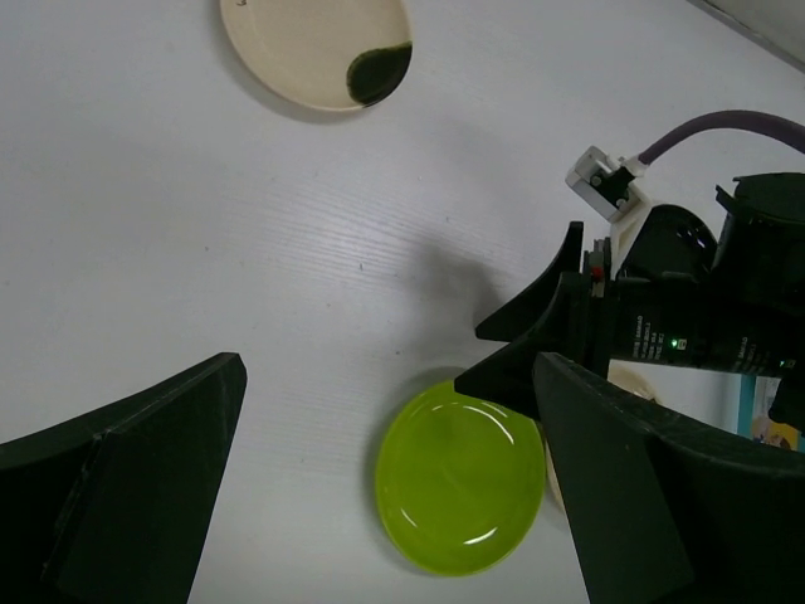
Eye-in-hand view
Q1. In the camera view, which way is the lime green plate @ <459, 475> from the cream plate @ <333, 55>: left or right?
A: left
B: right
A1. B

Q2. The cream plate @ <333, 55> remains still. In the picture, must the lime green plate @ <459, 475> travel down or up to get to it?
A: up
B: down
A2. A

